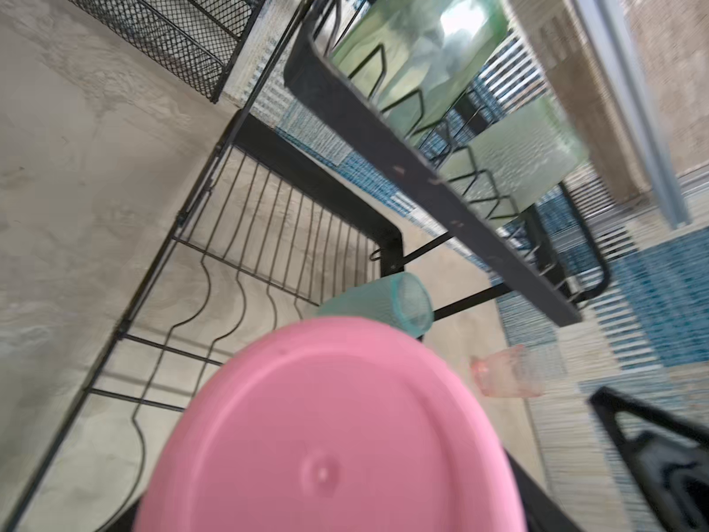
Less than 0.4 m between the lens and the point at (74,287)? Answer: Yep.
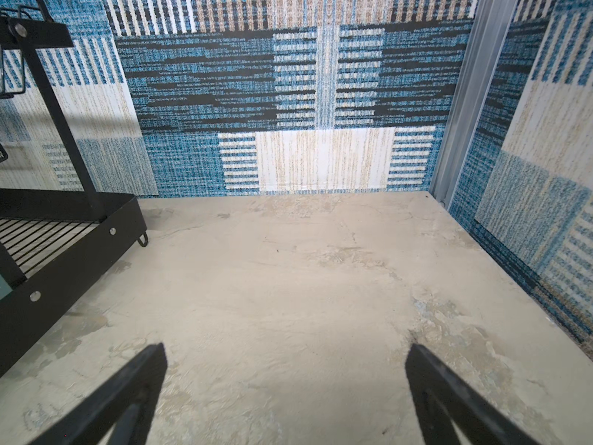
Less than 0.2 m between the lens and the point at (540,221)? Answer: Nope.
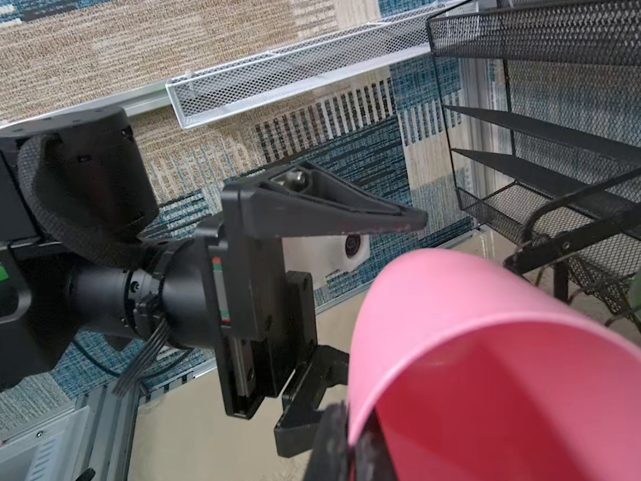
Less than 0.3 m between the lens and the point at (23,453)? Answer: Nope.
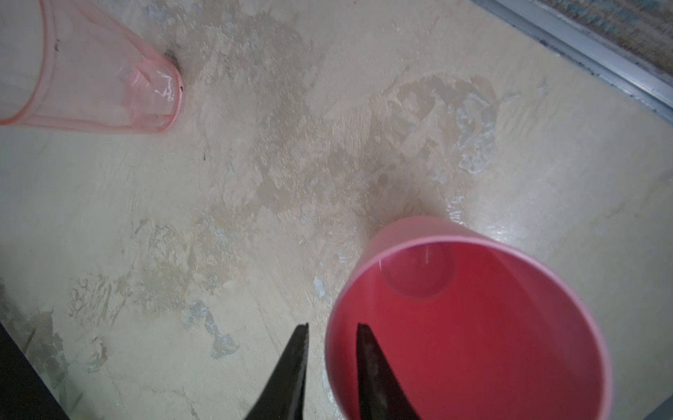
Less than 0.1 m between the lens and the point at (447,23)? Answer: Nope.
